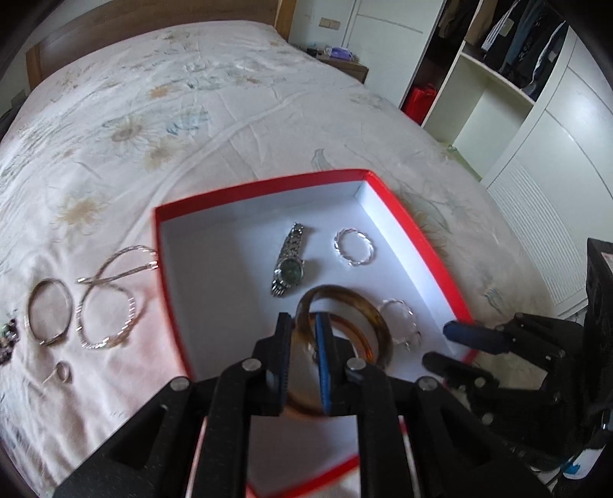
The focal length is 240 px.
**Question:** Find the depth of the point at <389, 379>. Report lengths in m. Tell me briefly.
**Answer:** The point at <389, 379> appears at a camera distance of 0.072 m.

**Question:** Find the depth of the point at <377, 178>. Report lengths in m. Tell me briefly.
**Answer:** The point at <377, 178> appears at a camera distance of 0.215 m.

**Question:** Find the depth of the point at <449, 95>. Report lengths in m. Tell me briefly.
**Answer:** The point at <449, 95> appears at a camera distance of 0.945 m.

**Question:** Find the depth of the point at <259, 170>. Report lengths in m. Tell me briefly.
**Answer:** The point at <259, 170> appears at a camera distance of 0.237 m.

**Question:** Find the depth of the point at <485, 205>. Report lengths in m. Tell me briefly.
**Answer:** The point at <485, 205> appears at a camera distance of 0.298 m.

